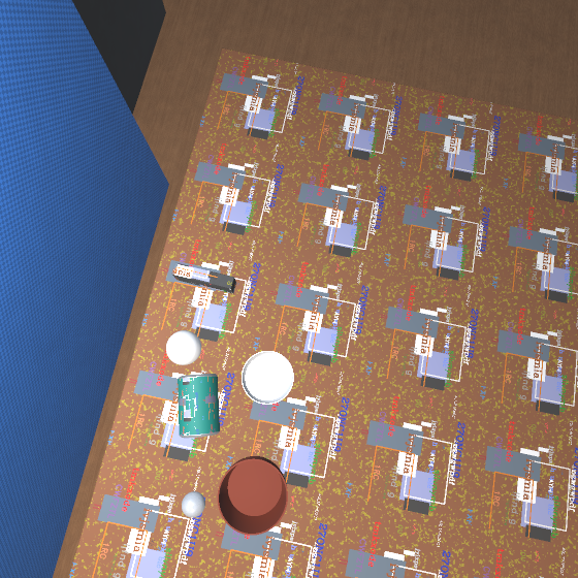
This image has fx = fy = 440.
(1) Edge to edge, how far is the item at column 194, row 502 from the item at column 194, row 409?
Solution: 10 cm
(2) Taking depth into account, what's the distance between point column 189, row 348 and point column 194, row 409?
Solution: 11 cm
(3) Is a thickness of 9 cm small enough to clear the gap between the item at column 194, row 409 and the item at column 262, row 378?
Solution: No
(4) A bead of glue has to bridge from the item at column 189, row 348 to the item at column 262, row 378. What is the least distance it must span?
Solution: 9 cm
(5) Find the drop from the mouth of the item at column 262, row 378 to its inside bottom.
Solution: 2 cm
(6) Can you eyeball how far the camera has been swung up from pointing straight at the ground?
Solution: 13°
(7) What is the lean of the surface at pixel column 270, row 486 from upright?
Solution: 90°
